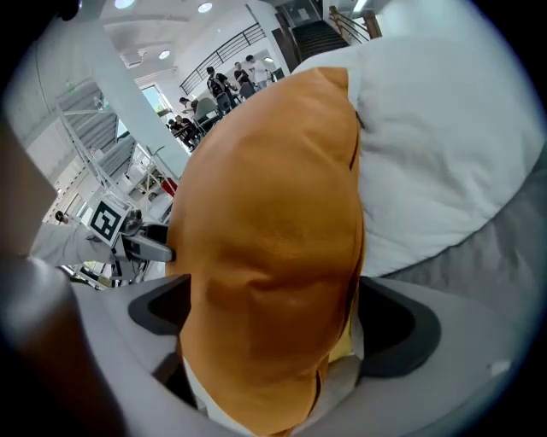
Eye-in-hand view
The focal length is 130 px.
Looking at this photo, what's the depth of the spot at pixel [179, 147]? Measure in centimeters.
102.2 centimeters
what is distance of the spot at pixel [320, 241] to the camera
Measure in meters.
0.088 meters
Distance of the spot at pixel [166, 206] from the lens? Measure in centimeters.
123.0 centimeters
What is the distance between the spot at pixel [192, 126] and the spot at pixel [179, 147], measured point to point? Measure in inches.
108.2 inches
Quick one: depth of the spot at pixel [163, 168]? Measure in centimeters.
94.9 centimeters
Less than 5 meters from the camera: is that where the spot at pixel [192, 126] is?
yep
